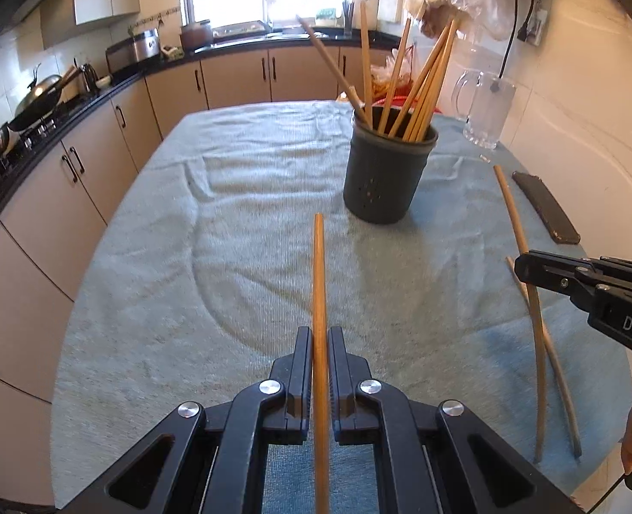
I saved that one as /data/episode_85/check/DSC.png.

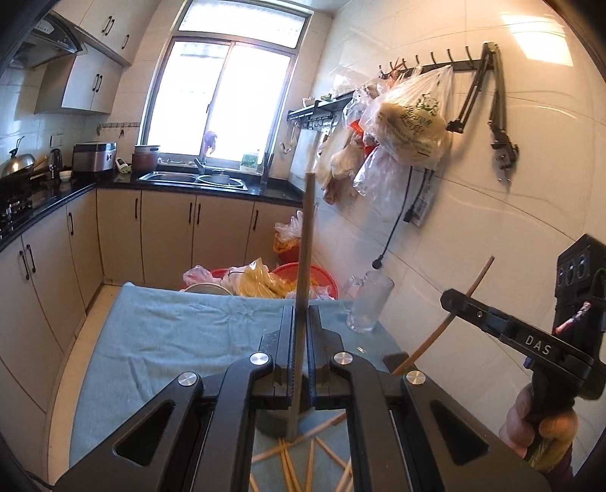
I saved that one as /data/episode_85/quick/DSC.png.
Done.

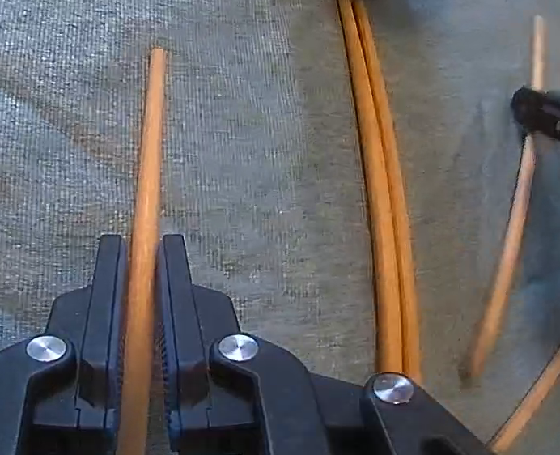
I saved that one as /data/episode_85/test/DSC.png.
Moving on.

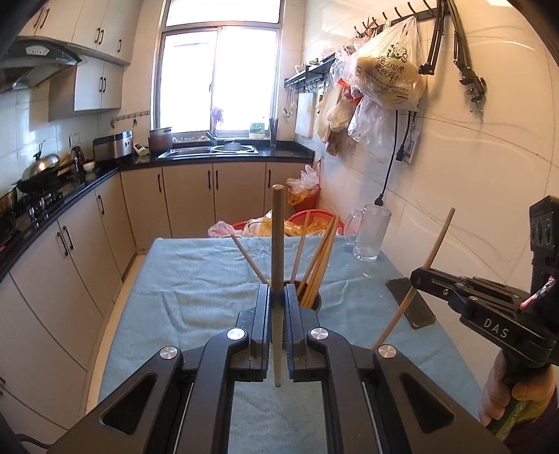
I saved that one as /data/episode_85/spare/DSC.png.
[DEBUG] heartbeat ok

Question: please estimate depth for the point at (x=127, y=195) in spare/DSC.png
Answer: 52.2 inches.

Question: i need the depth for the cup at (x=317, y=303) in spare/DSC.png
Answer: 12.9 inches.

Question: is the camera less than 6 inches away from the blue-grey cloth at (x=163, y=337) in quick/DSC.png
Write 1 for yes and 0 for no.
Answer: 0

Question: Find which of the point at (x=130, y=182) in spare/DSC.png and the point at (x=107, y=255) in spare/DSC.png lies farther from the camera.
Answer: The point at (x=130, y=182) in spare/DSC.png.

